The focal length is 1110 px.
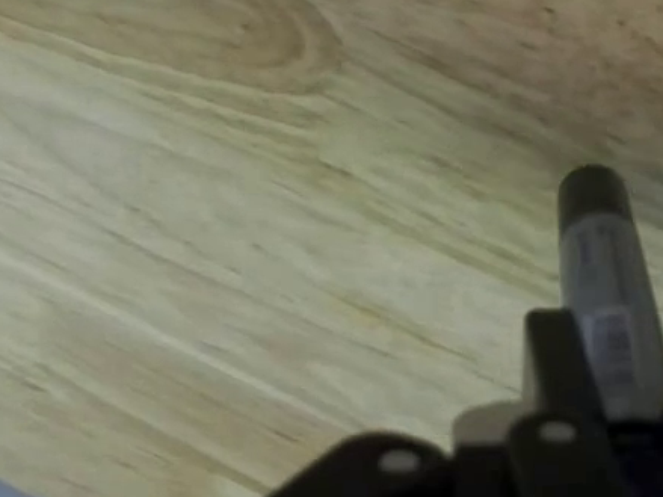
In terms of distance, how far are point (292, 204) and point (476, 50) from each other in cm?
8.1

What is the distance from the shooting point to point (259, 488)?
1.375 ft

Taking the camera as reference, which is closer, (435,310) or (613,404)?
(613,404)

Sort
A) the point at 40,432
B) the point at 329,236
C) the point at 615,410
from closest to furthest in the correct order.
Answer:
the point at 615,410
the point at 329,236
the point at 40,432

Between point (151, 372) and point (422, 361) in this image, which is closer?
point (422, 361)

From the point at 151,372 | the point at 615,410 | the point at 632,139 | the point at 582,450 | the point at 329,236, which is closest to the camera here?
the point at 582,450

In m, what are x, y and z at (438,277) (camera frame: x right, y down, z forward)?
(0.032, 0.008, 0.325)

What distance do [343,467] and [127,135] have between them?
23.6 centimetres

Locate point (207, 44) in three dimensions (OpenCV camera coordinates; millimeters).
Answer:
(-33, -56, 308)

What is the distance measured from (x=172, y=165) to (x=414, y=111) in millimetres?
83

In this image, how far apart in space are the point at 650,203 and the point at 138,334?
19.0 cm

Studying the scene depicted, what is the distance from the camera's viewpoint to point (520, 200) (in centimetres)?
29.7

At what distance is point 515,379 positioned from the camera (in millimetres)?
336

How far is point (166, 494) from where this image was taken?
44.3cm

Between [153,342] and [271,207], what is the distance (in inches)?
3.30

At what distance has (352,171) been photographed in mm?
314

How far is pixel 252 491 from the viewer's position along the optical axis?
42.1cm

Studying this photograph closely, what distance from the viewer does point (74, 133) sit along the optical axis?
1.139ft

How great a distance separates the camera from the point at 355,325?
35.0 centimetres

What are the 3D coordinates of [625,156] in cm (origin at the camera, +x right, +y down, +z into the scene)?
(7.5, -2.4, 27.8)

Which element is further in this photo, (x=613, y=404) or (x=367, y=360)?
(x=367, y=360)

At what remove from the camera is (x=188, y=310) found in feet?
1.23
